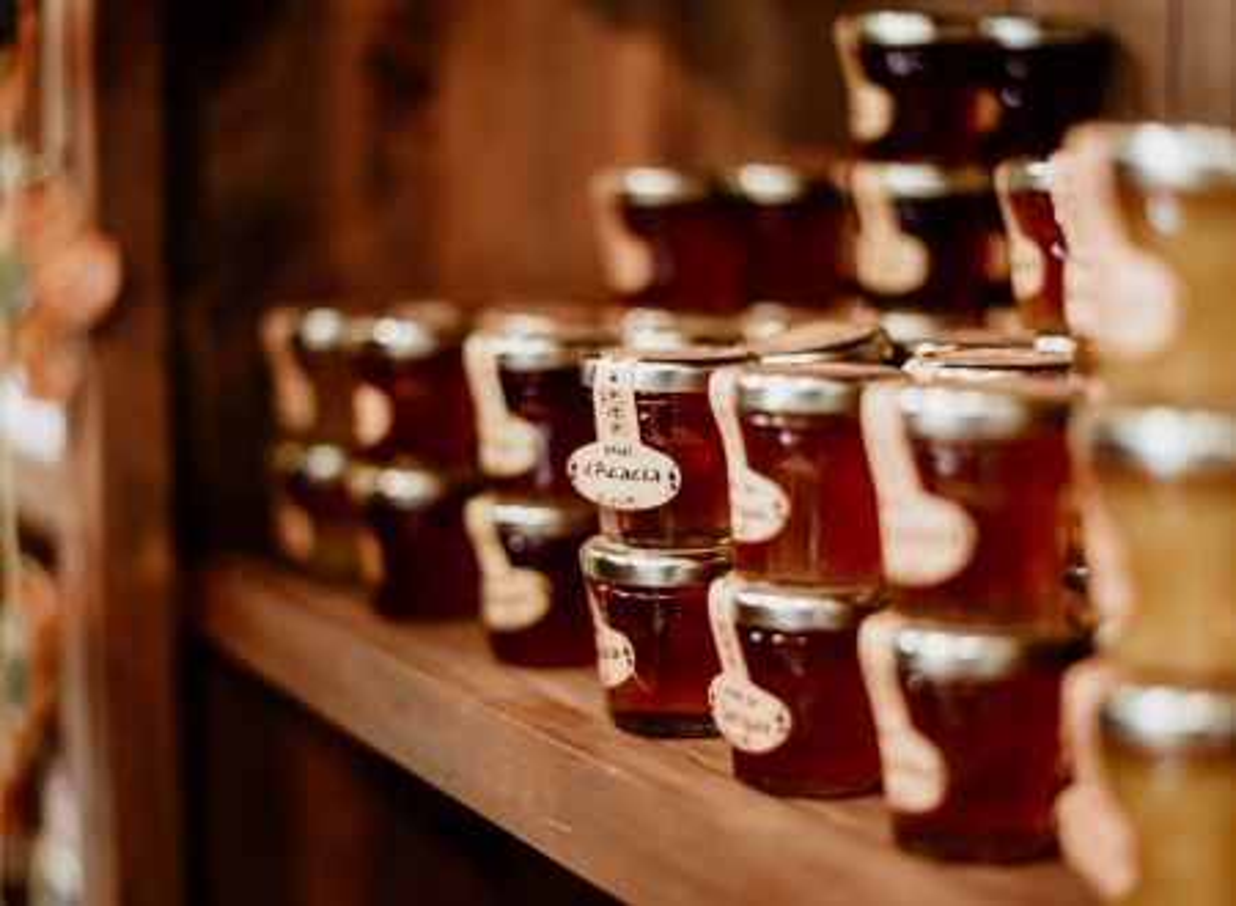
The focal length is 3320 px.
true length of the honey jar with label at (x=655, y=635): 5.7 cm.
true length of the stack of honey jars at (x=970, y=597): 13.2 cm.
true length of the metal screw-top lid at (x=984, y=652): 5.0 cm.
